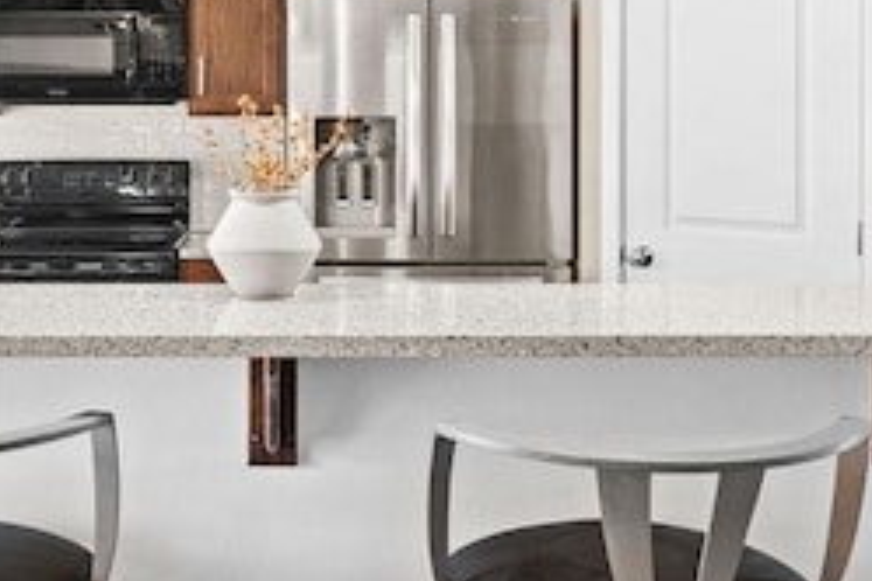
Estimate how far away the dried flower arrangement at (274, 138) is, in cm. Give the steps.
Opposite edges: (203, 140), (343, 140)
Actual size ≈ 22.9 cm
Size in the image = 343 - 203 = 140 px
Focal length ≈ 1500 px
Distance from the camera = focal length * actual size / size in the image = 1500 * 22.9 / 140 = 245.4 cm
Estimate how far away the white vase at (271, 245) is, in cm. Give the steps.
Opposite edges: (205, 244), (322, 244)
Actual size ≈ 18.6 cm
Size in the image = 322 - 205 = 117 px
Distance from the camera = focal length * actual size / size in the image = 1500 * 18.6 / 117 = 238.5 cm
